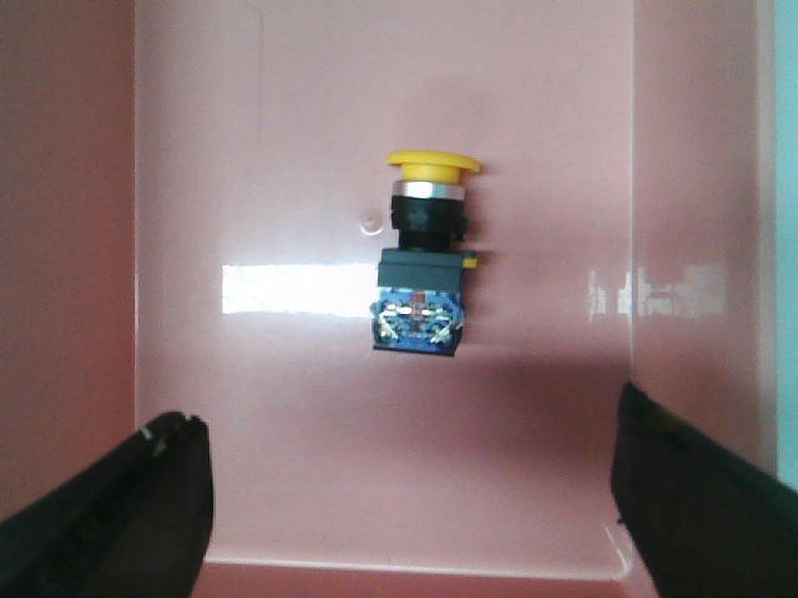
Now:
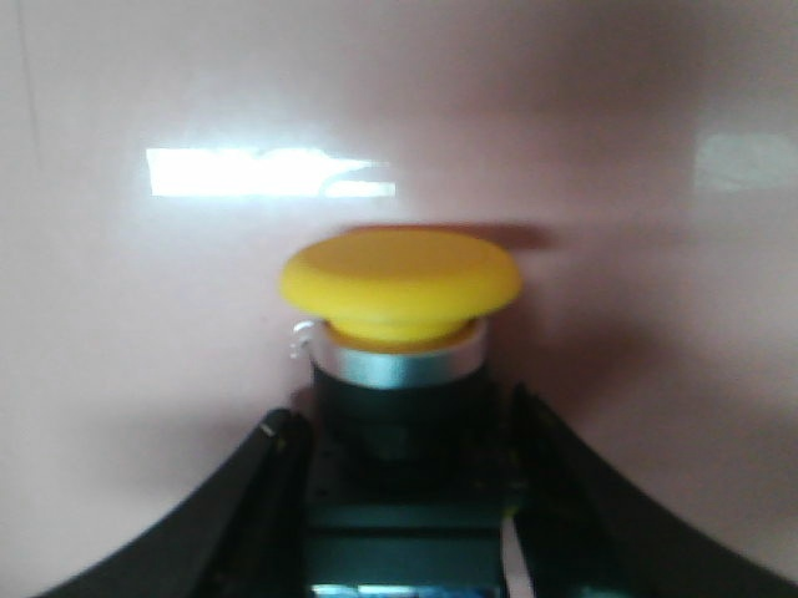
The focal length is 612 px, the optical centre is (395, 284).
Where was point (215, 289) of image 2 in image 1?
[330, 196]
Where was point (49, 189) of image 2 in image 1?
[260, 150]
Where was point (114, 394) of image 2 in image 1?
[277, 248]
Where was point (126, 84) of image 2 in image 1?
[301, 105]
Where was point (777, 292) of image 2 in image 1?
[586, 196]
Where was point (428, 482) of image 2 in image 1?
[424, 245]
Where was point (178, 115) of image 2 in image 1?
[322, 118]
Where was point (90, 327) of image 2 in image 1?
[270, 214]
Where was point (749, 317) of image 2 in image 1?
[574, 208]
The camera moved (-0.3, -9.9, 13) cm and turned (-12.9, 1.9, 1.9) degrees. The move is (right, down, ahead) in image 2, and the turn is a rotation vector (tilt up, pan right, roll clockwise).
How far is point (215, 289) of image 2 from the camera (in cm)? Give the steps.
Same point in image 1: (330, 196)
Lens distortion: small
Without the rotation = (330, 196) rotated by (12.9, -1.9, -1.9) degrees = (299, 50)
Disparity in y = 50 − 289 = -239 px
Pixels from centre = 50 − 284 = -234 px
Depth = (focal length × move down − pixels from centre × move ahead) ÷ disparity = (612 × (-9.9) − (-234) × 13) ÷ (-239) = (-6058.8 − (-3042)) ÷ (-239) = -3016.8 ÷ (-239) = 12.6 cm
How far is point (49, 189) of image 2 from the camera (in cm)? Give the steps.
Same point in image 1: (260, 150)
Lens distortion: small
Without the rotation = (260, 150) rotated by (12.9, -1.9, -1.9) degrees = (220, -1)
Disparity in y = -1 − 189 = -190 px
Pixels from centre = -1 − 284 = -285 px
Depth = (focal length × move down − pixels from centre × move ahead) ÷ disparity = (612 × (-9.9) − (-285) × 13) ÷ (-190) = (-6058.8 − (-3705)) ÷ (-190) = -2353.8 ÷ (-190) = 12.4 cm
